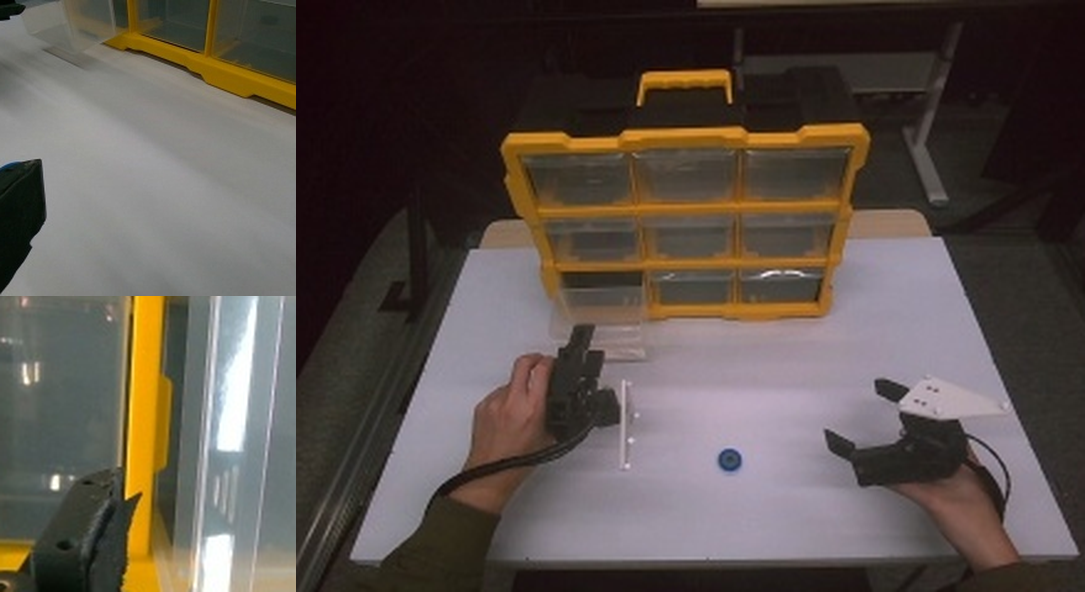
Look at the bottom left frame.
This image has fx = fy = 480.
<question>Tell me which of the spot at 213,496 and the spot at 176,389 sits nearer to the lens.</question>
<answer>The spot at 213,496.</answer>
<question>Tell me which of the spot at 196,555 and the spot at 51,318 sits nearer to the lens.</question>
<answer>The spot at 196,555.</answer>
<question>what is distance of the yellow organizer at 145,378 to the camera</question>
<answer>204 mm.</answer>
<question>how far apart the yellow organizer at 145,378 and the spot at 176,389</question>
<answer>14 mm.</answer>
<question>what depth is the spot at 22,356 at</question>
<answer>217 mm.</answer>
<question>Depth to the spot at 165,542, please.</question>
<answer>210 mm.</answer>
